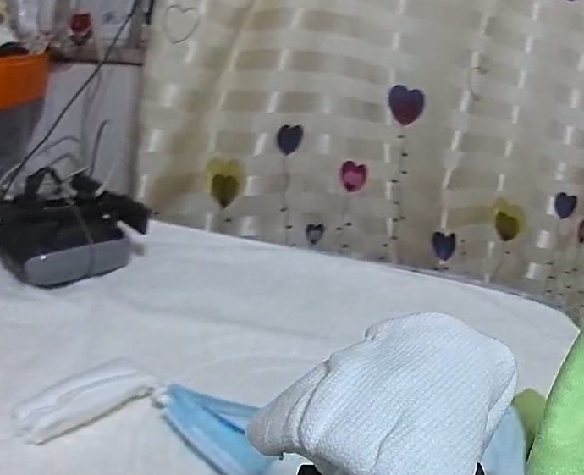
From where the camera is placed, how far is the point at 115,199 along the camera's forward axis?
545mm

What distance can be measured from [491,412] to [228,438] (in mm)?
231

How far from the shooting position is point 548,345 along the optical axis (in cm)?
54.3

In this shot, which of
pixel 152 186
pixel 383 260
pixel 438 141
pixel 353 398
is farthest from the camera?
pixel 383 260

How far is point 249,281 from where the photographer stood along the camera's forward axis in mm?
558

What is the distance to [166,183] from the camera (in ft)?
2.380

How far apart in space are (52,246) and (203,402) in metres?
0.248

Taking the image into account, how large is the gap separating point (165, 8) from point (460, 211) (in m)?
0.537

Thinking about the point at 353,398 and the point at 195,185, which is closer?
the point at 353,398

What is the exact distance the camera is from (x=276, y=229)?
80.9cm

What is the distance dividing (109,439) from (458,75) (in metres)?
0.661

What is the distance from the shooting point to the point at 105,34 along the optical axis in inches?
32.50

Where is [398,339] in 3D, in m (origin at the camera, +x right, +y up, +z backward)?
(0.024, -0.023, -0.113)

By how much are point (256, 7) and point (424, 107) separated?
0.976 feet

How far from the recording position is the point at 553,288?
86.5 cm

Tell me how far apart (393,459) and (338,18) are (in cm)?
73.2

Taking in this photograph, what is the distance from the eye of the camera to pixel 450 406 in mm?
97

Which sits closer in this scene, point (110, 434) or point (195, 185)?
point (110, 434)

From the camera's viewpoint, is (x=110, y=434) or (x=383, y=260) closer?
(x=110, y=434)

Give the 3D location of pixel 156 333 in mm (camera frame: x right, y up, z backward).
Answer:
(-119, -78, -436)

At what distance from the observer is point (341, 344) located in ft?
1.544

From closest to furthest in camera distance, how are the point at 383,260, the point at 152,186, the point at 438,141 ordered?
1. the point at 152,186
2. the point at 438,141
3. the point at 383,260

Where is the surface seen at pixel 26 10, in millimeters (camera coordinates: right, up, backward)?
(-455, 398, -741)
